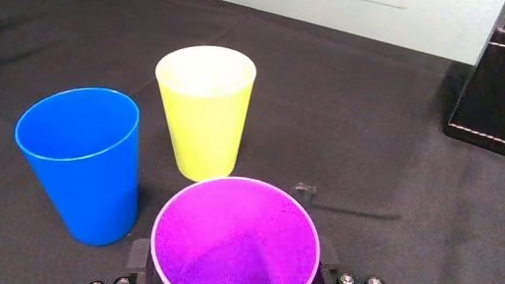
As seen in the photo, which lies farther from the camera: the lime-green cup at column 204, row 110 or the blue cup at column 82, row 162?
the lime-green cup
Please compute the straight-line distance between the purple cup at column 234, row 249 and the lime-green cup at column 204, row 110. Answer in cm.
8 cm
What's the range from the camera to the purple cup at column 234, row 249 (cm)?
18 cm
How wide is the blue cup at column 82, row 162, for grasping purposes (cm)?
6 cm
If you measured the blue cup at column 82, row 162 with a tape, what would you get along its longest side (cm)?
9 cm
